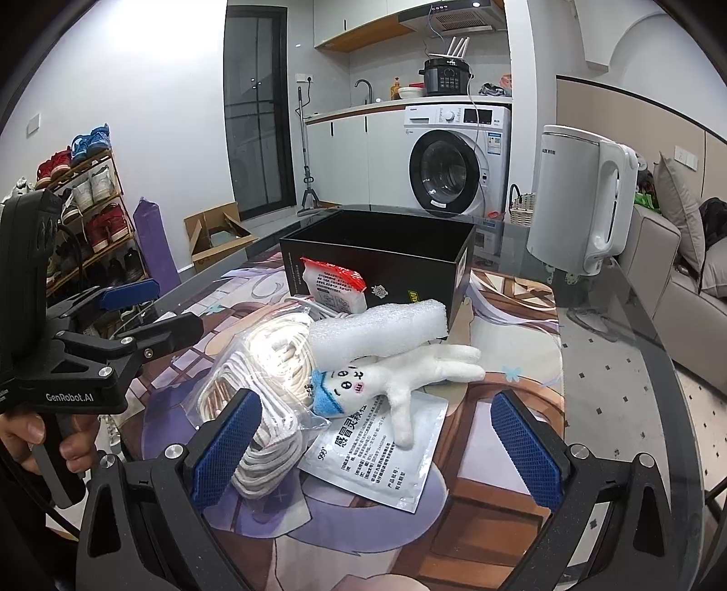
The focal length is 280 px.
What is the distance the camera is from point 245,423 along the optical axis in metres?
0.09

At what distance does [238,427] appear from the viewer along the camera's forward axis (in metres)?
0.09

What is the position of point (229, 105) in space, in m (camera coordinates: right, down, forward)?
(-1.177, -1.677, 1.522)

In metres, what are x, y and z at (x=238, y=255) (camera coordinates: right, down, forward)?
(-0.250, -0.109, 0.454)

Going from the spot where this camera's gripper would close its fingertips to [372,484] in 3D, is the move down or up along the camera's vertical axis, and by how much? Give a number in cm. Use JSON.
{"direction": "down", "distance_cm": 5.8}

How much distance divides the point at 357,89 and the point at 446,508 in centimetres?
295.4

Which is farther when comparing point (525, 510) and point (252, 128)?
point (252, 128)

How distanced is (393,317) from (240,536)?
0.17 meters

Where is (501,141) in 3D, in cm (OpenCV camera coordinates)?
(58.8, -81.9, 103.3)

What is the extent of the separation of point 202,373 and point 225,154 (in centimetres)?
156.2

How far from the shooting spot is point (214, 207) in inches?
50.41

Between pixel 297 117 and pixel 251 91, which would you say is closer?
pixel 251 91

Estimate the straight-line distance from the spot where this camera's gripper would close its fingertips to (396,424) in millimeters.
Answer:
44

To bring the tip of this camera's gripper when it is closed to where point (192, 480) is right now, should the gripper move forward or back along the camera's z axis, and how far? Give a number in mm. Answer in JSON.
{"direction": "back", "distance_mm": 74}

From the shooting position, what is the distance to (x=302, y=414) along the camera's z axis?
146mm

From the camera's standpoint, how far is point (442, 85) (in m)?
1.12

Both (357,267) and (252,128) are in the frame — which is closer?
(357,267)

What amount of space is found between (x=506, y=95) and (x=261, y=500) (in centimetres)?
165.3

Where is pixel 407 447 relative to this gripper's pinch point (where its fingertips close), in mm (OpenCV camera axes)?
(17, 43, 25)

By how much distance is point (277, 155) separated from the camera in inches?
80.59

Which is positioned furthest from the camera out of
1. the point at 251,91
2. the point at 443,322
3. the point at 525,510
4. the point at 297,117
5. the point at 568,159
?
the point at 297,117

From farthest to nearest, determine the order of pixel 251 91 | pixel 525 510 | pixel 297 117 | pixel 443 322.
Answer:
pixel 297 117, pixel 251 91, pixel 443 322, pixel 525 510

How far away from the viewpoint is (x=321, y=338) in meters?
0.17

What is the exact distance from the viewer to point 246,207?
2.09 meters

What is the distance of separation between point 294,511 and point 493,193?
1.45 m

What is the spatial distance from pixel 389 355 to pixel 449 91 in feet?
5.32

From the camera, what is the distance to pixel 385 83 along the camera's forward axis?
5.911 feet
